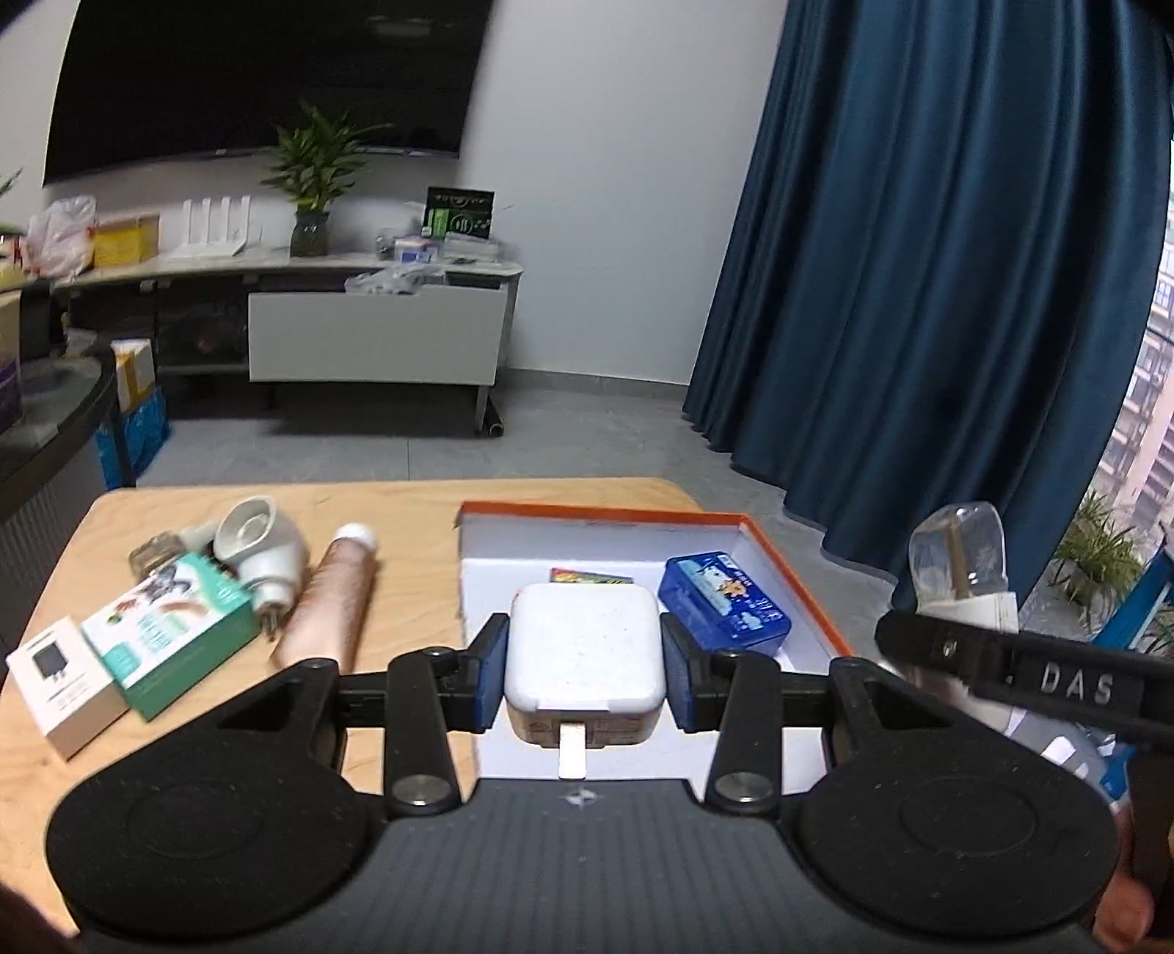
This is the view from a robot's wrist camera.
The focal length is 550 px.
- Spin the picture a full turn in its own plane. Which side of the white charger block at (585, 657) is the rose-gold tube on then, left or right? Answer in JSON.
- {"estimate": "left"}
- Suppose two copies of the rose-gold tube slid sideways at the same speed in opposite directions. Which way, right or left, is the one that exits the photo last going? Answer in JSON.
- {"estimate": "right"}
